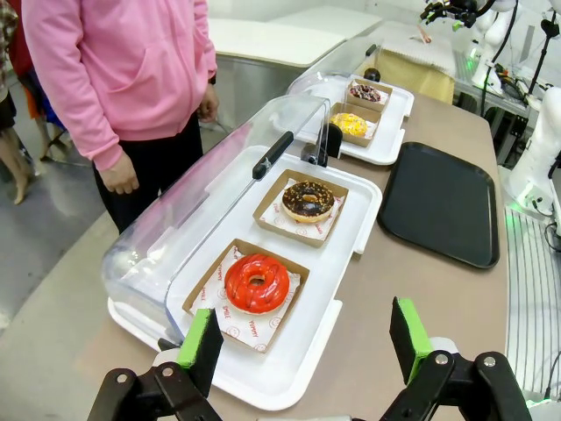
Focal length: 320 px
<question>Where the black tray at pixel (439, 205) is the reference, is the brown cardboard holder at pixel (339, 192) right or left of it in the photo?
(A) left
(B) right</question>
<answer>(A)</answer>
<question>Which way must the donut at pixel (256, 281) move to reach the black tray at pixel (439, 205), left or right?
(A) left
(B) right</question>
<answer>(B)</answer>
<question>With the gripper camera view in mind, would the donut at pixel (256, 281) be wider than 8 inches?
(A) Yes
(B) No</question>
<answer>(B)</answer>
